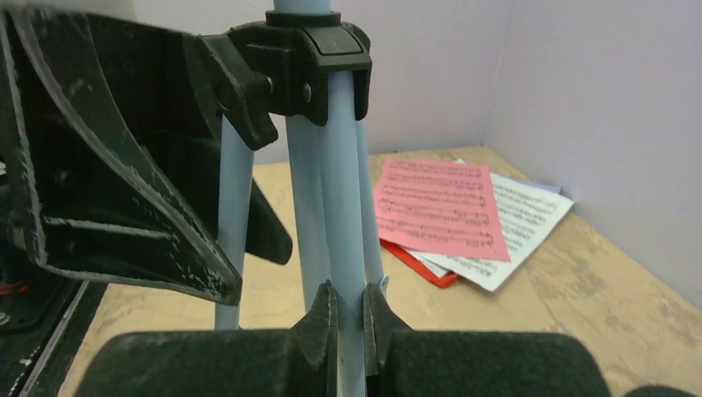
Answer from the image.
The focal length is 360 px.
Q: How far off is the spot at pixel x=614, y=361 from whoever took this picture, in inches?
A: 1.2 inches.
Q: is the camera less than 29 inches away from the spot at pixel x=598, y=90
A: Yes.
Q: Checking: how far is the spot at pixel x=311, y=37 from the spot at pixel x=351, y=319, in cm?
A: 9.4 centimetres.
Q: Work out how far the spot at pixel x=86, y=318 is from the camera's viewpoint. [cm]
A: 40.7 centimetres.
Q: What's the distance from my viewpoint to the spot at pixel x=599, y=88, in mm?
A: 538 millimetres.
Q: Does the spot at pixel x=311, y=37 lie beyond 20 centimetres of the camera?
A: No.
